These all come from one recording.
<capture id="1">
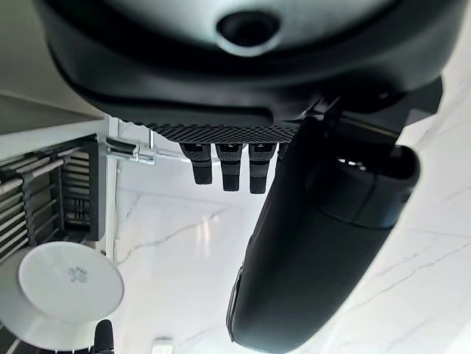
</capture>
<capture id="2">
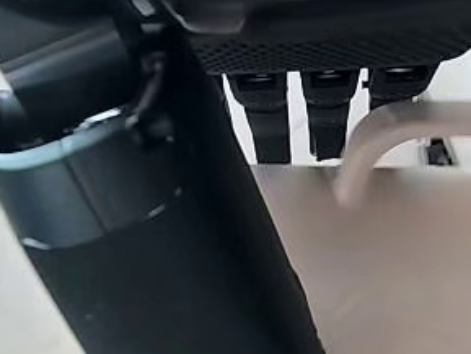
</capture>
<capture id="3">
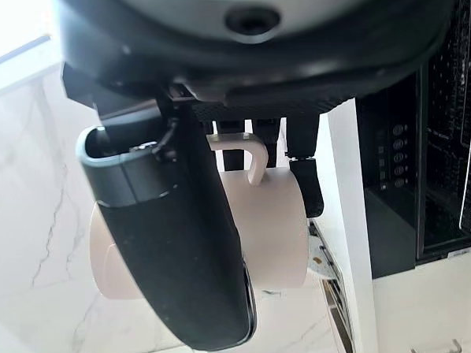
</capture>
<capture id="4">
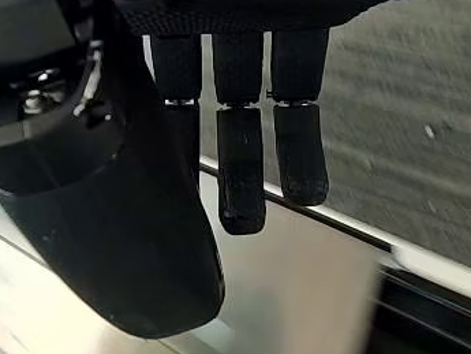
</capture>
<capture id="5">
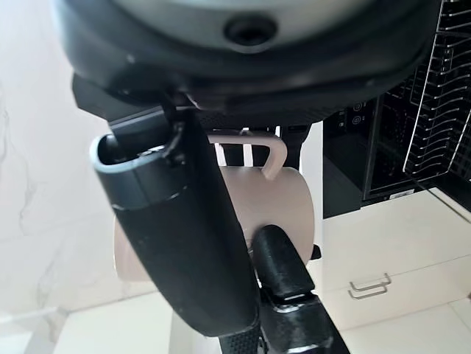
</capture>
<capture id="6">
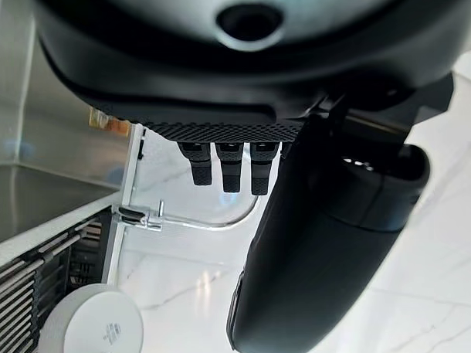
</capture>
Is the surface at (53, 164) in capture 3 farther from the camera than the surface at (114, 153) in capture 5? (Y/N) Y
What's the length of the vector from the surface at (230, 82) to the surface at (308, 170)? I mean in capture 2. 0.035 m
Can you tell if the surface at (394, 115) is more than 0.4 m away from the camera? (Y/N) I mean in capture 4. Y
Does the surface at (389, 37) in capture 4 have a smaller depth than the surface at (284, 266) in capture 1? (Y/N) N
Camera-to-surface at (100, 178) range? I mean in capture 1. 0.454 m
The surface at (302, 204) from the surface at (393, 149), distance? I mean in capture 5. 0.429 m
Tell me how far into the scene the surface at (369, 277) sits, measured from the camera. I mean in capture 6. 0.067 m
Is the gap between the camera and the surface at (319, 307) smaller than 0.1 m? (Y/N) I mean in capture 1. Y
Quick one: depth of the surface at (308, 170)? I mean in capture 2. 0.141 m
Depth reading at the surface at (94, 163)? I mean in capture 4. 0.059 m
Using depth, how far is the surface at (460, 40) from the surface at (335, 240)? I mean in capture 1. 0.886 m
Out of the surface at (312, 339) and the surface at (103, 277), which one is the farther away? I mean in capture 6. The surface at (103, 277)
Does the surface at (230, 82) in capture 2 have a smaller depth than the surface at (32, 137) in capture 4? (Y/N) N
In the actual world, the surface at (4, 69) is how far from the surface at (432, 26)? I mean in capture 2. 0.053 m
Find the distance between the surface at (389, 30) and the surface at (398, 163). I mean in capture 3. 0.433 m
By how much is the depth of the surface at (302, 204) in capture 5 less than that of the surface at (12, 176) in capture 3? 0.651 m
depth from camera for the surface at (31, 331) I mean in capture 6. 0.345 m
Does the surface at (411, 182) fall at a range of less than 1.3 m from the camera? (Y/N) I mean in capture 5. Y
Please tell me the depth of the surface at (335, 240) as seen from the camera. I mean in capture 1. 0.061 m
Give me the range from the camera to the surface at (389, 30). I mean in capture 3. 0.047 m
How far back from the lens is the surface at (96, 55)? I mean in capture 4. 0.055 m
